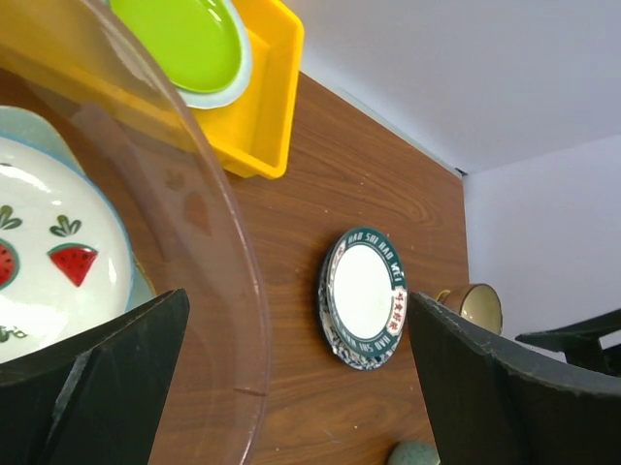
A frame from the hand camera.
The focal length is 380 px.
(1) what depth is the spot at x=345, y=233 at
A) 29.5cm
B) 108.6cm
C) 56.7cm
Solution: C
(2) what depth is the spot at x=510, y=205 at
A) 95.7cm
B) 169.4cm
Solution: A
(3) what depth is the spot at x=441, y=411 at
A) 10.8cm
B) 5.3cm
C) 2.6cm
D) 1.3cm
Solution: A
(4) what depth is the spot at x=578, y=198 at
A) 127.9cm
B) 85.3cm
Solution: B
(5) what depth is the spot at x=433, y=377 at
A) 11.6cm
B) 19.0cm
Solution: A
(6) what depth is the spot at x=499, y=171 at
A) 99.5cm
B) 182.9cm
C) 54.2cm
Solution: A
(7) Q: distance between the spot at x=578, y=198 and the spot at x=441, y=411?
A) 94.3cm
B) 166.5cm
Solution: A
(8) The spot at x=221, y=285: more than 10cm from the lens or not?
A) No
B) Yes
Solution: B
